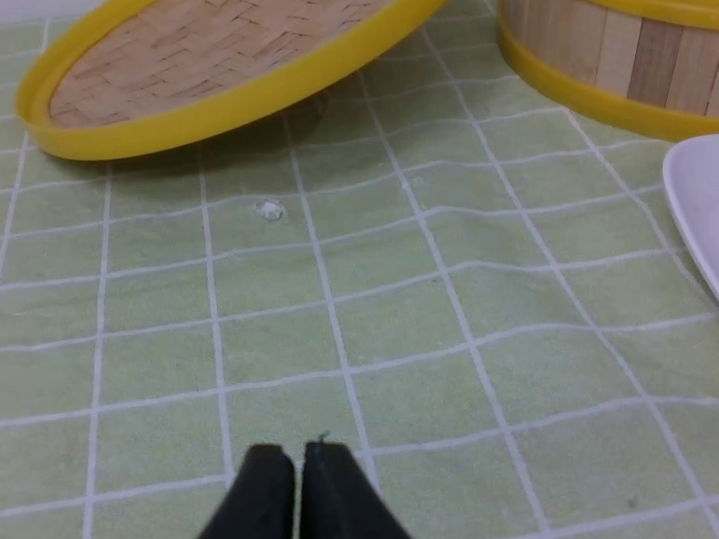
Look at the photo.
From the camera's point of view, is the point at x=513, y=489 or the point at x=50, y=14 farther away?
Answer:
The point at x=50, y=14.
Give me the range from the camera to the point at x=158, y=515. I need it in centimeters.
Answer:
27.2 centimetres.
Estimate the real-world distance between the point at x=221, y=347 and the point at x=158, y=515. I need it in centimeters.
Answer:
7.8 centimetres.
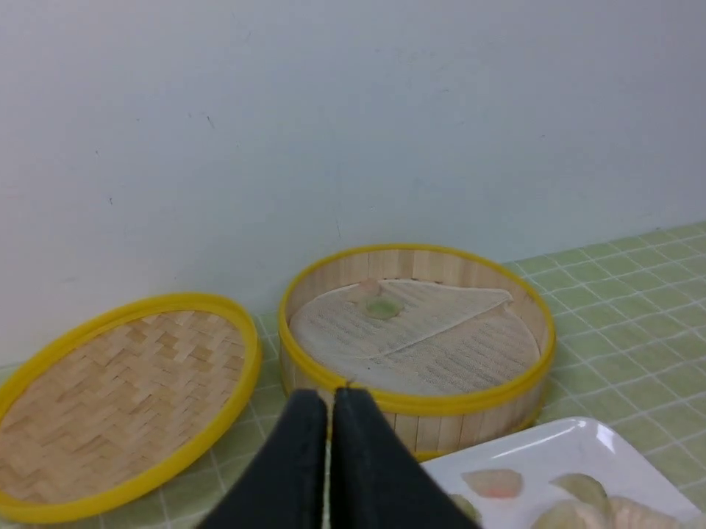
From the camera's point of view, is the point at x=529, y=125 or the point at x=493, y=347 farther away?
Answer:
The point at x=529, y=125.
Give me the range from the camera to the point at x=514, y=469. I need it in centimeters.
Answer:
55.6 centimetres.
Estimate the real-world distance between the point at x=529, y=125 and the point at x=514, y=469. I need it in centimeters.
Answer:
39.0 centimetres.
